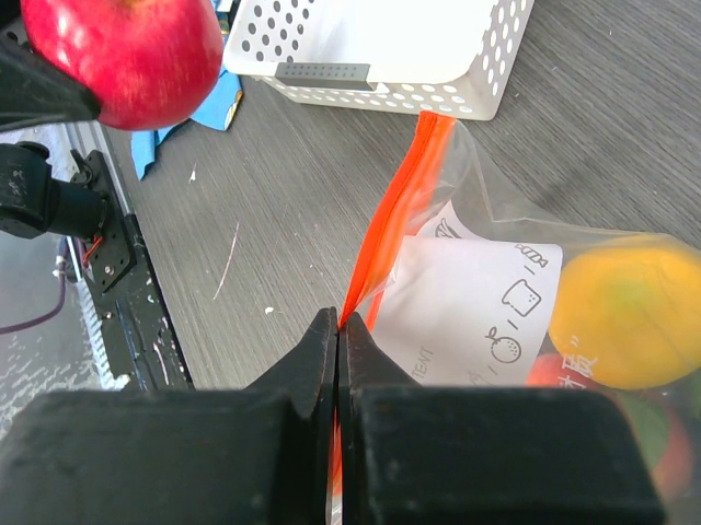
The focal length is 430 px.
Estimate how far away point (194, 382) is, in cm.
41.6
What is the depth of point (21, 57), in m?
0.16
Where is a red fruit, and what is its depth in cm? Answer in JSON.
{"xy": [147, 55], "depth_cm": 16.7}
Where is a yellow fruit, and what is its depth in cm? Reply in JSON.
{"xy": [627, 316], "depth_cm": 22.0}
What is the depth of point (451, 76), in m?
0.23
